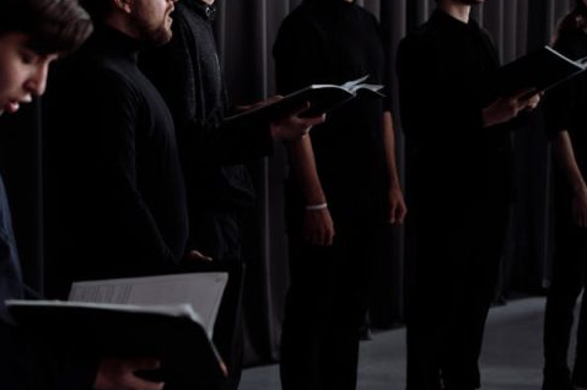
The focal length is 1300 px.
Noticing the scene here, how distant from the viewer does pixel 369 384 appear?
4216 mm

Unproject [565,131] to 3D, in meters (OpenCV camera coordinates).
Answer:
(0.83, -0.19, 4.01)

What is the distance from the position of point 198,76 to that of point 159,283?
1.05 m

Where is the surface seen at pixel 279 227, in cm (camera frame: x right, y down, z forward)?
(-5, 11, 460)

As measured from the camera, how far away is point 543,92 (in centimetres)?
386

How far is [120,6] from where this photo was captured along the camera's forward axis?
2.47m

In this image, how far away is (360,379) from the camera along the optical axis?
4.28 metres

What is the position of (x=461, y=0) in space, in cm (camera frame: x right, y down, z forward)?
(47, -54, 362)

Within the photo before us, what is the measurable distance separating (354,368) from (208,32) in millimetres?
992

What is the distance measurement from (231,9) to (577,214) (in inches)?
52.5

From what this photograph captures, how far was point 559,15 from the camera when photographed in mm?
5866

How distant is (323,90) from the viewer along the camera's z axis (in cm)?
269

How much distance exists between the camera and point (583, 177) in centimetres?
404

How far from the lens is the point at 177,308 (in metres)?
1.48

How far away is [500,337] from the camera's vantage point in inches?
194
